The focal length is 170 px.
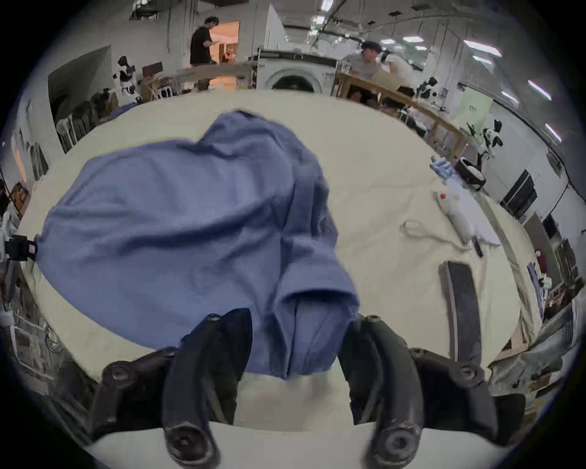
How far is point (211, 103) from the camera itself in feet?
1.555

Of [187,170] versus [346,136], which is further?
[346,136]

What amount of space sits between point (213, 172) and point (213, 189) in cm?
3.1

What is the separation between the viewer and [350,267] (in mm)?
168

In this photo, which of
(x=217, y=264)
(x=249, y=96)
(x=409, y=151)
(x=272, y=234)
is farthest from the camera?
(x=249, y=96)

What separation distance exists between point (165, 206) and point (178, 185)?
0.098 feet

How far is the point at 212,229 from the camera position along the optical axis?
0.145 metres

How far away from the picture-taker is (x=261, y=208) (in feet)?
0.526

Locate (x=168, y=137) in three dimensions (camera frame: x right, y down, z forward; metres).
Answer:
(-0.284, -0.222, 0.289)

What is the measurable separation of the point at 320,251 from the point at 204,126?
405 mm

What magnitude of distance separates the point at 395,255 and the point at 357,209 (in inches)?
3.02

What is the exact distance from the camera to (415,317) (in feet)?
0.464

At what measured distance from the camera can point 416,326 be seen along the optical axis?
136mm

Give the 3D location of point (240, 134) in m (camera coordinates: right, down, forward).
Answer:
(-0.082, -0.157, 0.234)

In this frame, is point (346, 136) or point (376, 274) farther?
point (346, 136)

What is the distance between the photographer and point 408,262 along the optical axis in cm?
18.0

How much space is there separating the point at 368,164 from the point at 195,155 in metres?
0.300

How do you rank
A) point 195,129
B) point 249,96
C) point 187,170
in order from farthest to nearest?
point 249,96, point 195,129, point 187,170

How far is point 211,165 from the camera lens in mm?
193

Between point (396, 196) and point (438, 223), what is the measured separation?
9.3cm

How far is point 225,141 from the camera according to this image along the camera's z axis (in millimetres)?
232

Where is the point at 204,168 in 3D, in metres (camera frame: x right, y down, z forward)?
(-0.110, -0.082, 0.189)

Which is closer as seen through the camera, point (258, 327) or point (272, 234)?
point (258, 327)
